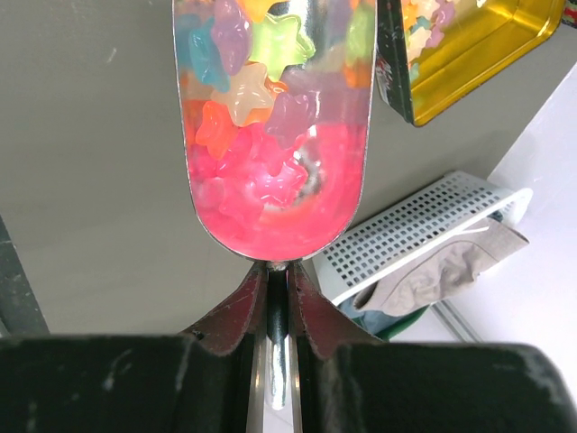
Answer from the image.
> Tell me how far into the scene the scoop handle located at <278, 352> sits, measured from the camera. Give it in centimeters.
12 centimeters
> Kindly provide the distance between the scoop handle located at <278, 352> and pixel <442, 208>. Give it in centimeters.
45 centimeters
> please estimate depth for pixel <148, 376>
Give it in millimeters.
32 millimeters
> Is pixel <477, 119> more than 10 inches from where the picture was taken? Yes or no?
Yes
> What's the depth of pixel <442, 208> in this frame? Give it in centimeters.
50 centimeters
